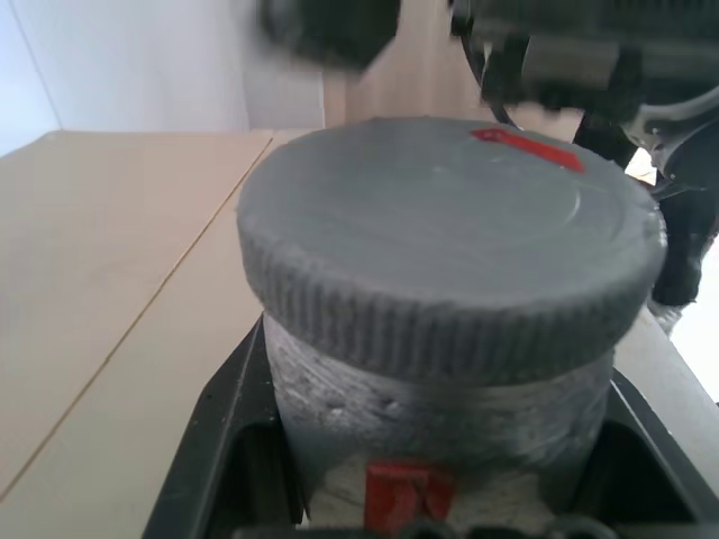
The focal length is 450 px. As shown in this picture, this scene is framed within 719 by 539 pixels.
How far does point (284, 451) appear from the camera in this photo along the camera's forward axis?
0.063 metres

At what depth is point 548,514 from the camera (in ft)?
0.208

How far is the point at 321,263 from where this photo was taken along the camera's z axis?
0.053 m

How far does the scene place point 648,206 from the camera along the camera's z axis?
0.197 ft

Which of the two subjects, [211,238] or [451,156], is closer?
[451,156]

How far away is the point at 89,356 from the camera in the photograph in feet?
1.016

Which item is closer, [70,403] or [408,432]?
[408,432]

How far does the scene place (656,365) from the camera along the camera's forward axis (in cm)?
28.0

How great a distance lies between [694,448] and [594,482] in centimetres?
22.6

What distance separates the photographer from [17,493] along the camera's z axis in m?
0.229

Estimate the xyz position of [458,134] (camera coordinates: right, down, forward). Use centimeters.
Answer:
(1.5, -2.1, 6.8)

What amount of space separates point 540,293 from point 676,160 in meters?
0.217

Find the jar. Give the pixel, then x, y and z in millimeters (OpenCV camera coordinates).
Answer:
(439,409), at (10, 17, 54)

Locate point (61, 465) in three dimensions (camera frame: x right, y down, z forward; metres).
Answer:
(-0.164, 0.108, 0.241)

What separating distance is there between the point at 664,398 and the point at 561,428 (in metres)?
0.259

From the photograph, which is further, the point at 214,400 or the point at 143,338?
the point at 143,338

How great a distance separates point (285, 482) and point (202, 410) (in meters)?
0.016

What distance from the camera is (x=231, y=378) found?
6.7cm
